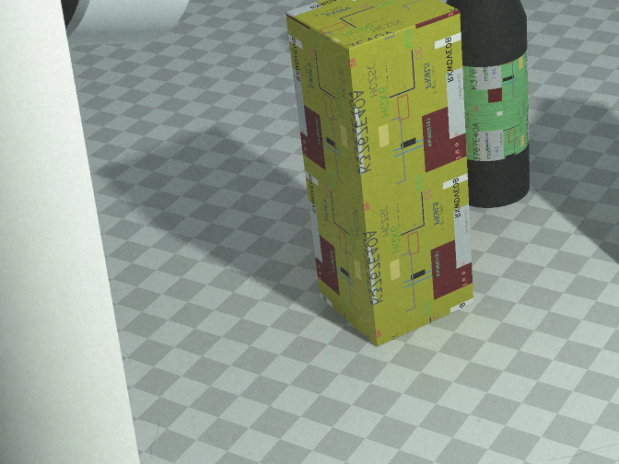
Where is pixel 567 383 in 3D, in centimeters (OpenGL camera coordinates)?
(15.7, -9.2, -83.1)

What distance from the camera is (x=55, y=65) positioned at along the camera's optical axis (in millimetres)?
335

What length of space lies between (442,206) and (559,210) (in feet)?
0.558

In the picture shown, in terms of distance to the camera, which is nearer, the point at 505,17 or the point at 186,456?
the point at 186,456

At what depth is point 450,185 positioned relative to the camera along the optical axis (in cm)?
85.3

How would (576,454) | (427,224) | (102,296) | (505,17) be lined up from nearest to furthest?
(102,296)
(576,454)
(427,224)
(505,17)

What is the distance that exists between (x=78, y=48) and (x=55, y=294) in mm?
1014

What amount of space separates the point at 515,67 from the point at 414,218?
169mm

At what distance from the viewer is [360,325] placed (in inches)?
35.08

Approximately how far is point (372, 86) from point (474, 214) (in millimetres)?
243

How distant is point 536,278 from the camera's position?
92.7 centimetres

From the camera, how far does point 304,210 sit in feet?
3.387

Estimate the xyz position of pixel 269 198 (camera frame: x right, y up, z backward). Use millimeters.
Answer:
(-31, 26, -1053)

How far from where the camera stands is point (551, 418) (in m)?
0.806

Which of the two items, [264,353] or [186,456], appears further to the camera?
[264,353]

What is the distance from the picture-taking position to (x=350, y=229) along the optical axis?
851mm

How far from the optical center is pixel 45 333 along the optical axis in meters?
0.353
